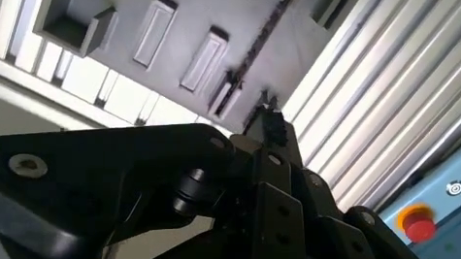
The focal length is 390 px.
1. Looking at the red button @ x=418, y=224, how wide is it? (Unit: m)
0.028 m
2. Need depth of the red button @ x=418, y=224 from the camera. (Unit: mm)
362 mm
